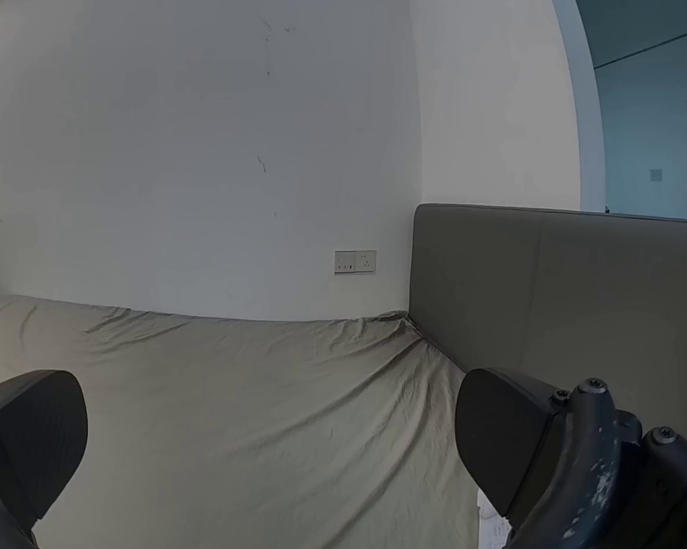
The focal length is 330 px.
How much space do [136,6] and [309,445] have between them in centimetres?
181.4

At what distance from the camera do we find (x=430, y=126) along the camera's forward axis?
1.25 meters

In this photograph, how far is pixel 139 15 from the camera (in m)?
0.94

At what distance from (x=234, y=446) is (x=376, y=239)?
0.99 meters

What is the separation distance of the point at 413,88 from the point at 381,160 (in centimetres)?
37.0

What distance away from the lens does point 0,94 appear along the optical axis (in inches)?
32.36

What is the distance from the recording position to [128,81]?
1.01 m

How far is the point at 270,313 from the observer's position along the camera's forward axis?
1369 mm

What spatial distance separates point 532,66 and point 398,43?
805 mm

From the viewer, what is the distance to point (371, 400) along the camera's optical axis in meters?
0.85

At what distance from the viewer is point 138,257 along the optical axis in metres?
1.20

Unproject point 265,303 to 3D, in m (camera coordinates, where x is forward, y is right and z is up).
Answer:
(1.355, -0.324, -0.127)

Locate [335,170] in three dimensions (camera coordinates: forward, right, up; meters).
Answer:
(1.293, -0.025, 0.419)

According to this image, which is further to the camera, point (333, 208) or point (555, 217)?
point (333, 208)

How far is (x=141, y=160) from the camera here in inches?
43.78

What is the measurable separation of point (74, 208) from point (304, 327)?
45.07 inches

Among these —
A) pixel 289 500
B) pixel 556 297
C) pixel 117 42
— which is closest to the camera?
pixel 289 500

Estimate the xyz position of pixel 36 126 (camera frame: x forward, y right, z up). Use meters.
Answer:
(0.939, -1.412, 0.639)

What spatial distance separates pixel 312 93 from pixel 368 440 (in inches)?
48.46

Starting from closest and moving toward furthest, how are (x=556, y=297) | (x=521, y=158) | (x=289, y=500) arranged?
(x=289, y=500), (x=556, y=297), (x=521, y=158)

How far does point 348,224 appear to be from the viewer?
135.3 cm

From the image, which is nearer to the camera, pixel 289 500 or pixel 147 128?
pixel 289 500

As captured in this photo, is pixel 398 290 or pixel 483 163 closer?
pixel 483 163
